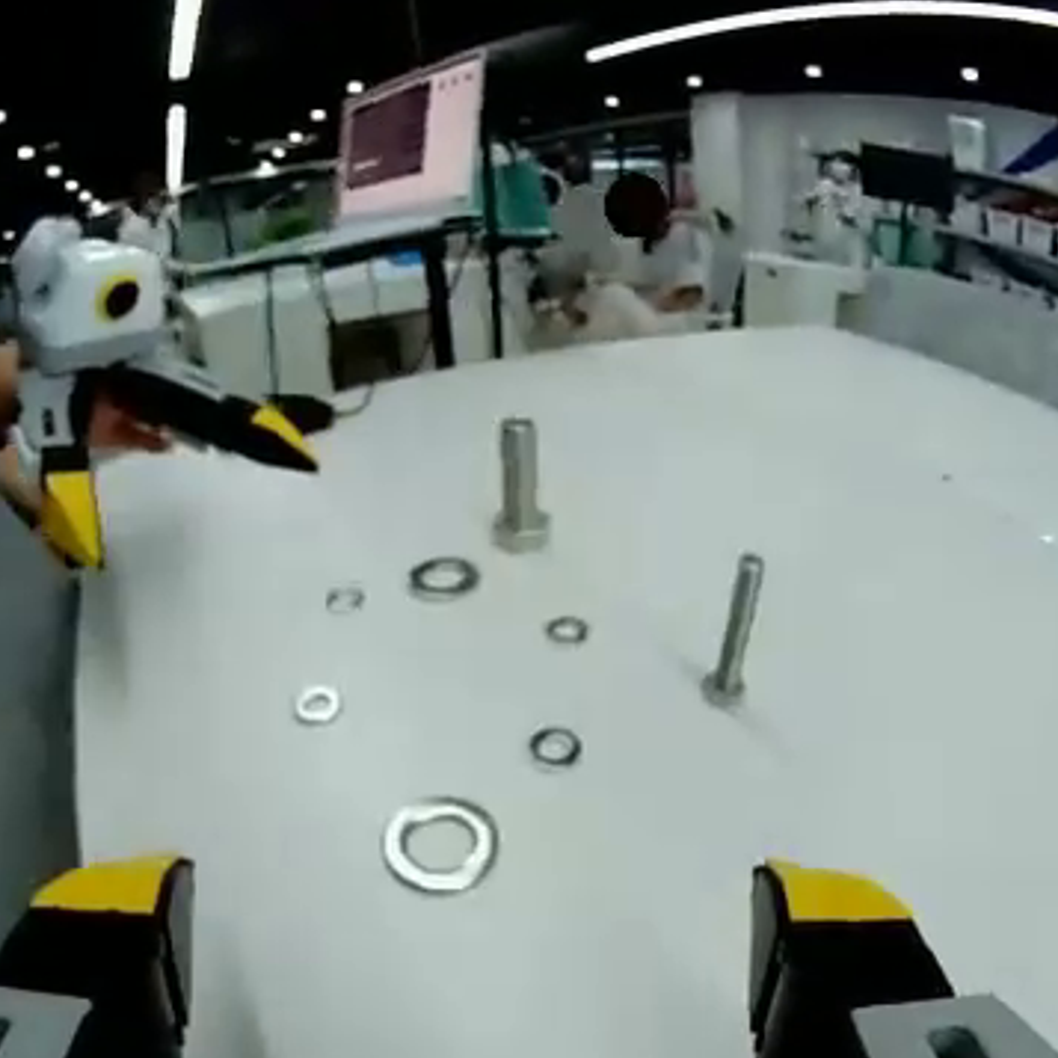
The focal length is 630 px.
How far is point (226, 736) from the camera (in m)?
0.230
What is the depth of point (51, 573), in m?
0.341
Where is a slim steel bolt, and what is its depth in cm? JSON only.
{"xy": [523, 526], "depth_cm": 32.0}
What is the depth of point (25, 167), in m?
3.354
